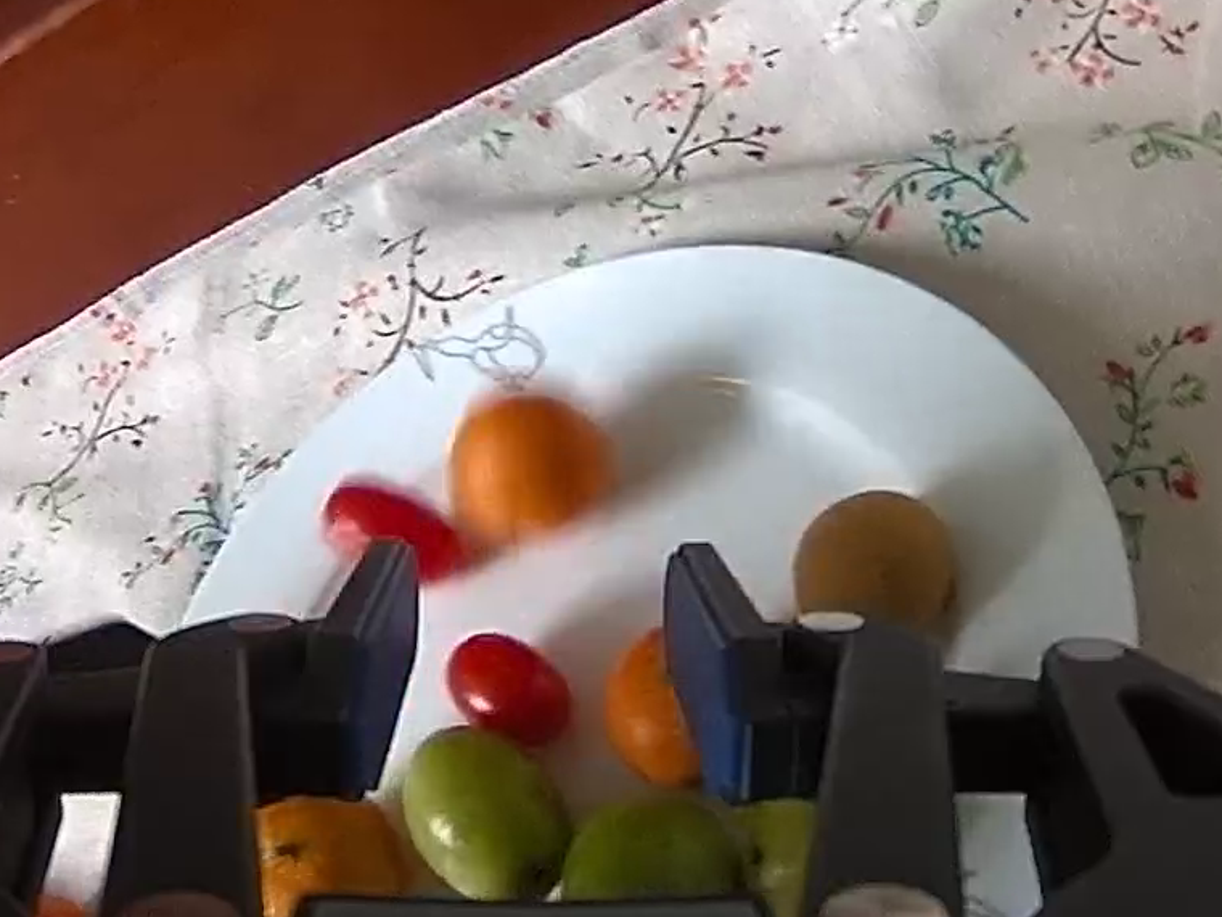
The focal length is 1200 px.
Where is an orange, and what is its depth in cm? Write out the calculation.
Location: (531, 467)
Endpoints: (450, 486), (605, 437)
Span in the image = sqrt((605 - 450)^2 + (486 - 437)^2) = 163 px
Physical span ≈ 3.4 cm
Depth = focal length * physical span / span in the image = 1200 * 3.4 / 163 = 25.0 cm
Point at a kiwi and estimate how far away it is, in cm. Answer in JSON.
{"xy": [880, 554], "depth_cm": 18.5}
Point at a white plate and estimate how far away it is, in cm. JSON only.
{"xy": [754, 386], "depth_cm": 24.5}
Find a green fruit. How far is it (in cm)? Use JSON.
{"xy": [486, 822], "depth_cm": 18.6}
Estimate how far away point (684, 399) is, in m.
0.25
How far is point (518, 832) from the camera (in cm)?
18.4
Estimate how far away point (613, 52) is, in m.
0.34
